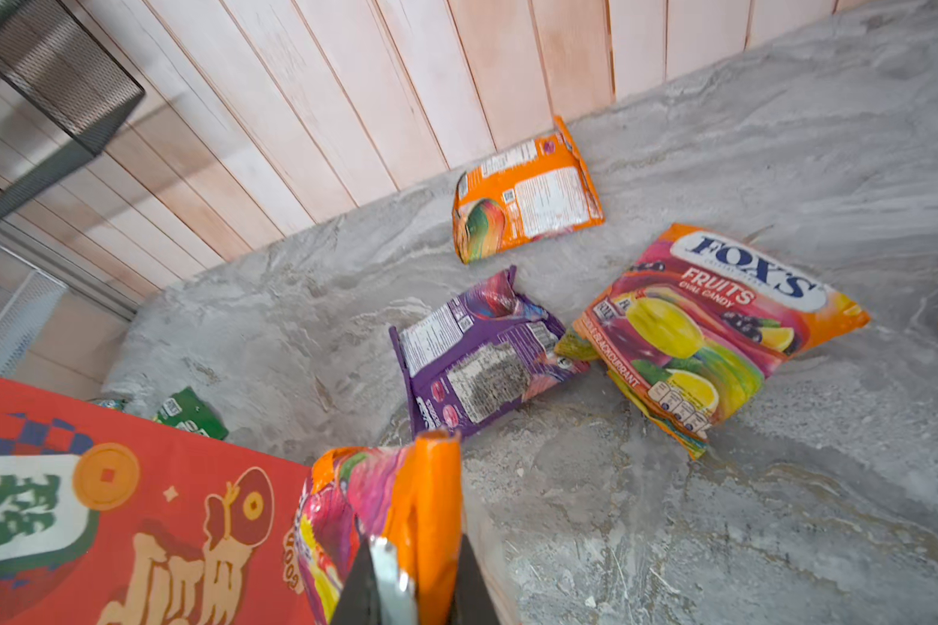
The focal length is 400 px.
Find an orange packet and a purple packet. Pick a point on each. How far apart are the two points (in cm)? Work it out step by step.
Orange packet: at (524, 197), depth ≈ 41.0 cm
Purple packet: at (480, 362), depth ≈ 34.2 cm
Difference in the image plane ≈ 16.3 cm
Depth difference = 41.0 - 34.2 = 6.8 cm
Distance = √(difference in the image plane² + depth difference²) = √(16.3² + 6.8²) = 17.7 cm
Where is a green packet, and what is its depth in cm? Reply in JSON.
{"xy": [184, 412], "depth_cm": 52.8}
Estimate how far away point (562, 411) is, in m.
0.322
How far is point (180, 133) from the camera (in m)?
0.532
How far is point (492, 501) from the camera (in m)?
0.312
